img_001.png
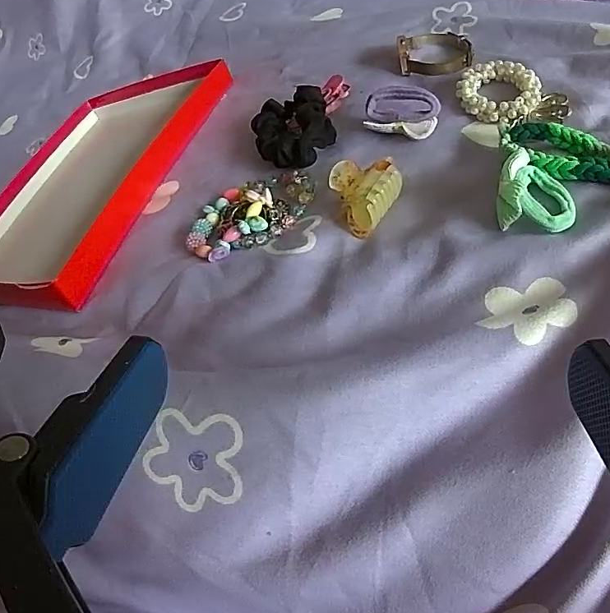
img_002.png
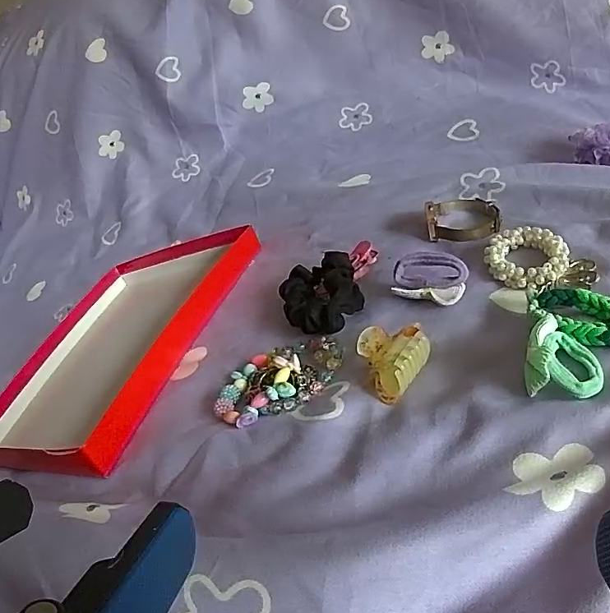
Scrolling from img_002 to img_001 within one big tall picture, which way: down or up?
down
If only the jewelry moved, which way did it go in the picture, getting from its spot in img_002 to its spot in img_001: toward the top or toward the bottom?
toward the top
